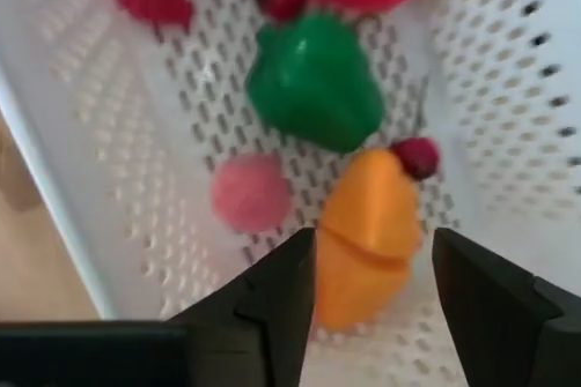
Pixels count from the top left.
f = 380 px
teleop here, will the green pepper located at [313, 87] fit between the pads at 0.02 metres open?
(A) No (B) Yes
(A)
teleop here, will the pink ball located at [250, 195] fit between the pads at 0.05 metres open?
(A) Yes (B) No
(A)
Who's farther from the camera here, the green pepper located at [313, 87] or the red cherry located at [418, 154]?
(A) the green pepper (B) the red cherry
(B)
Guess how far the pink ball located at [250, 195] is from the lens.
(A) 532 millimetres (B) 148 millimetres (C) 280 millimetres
(B)
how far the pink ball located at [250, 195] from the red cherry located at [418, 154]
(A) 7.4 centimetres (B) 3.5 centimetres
(A)
